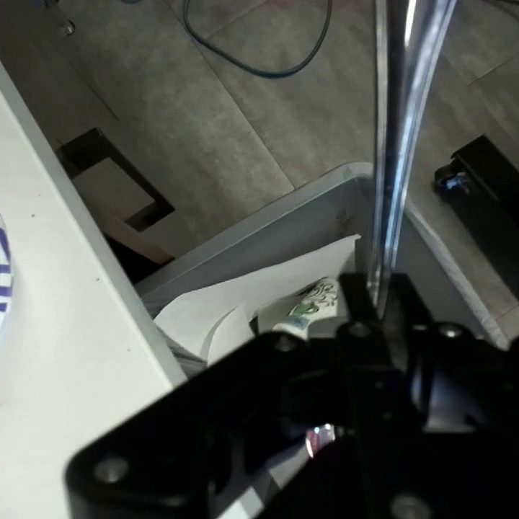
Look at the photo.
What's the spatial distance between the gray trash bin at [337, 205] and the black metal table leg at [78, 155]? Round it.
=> Measured point to point, the gray trash bin at [337, 205] and the black metal table leg at [78, 155] are 0.32 metres apart.
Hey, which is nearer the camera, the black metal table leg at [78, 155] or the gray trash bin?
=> Between the black metal table leg at [78, 155] and the gray trash bin, the lens is nearest to the black metal table leg.
